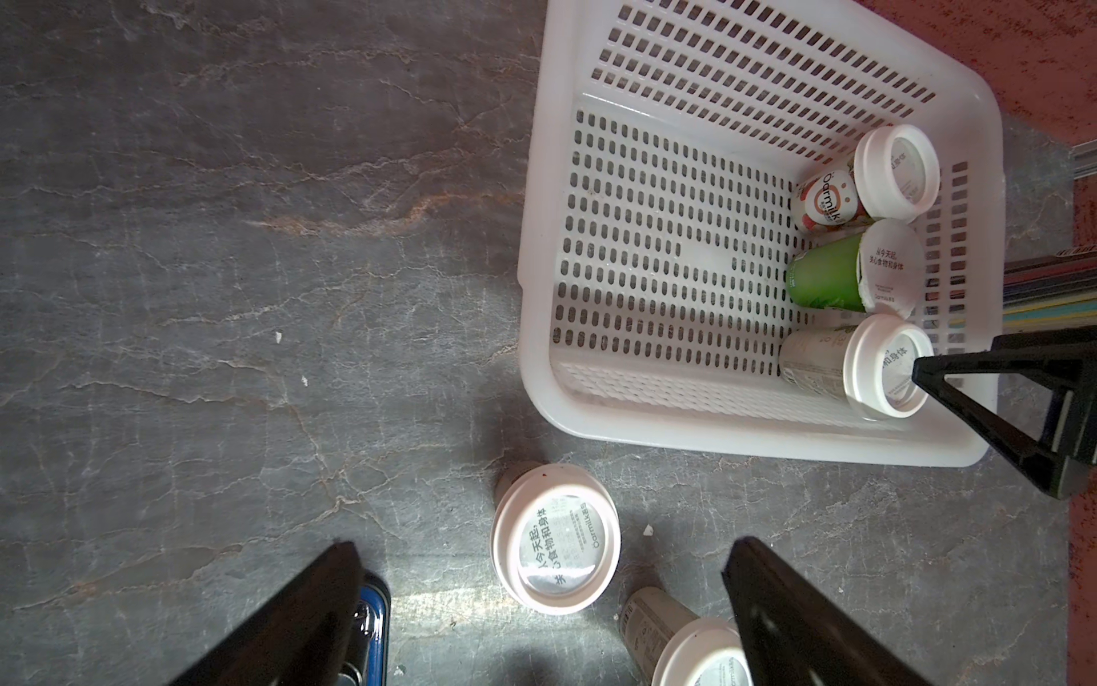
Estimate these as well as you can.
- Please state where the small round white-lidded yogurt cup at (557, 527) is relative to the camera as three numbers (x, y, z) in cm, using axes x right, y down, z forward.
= (0.7, 9.7, 21.3)
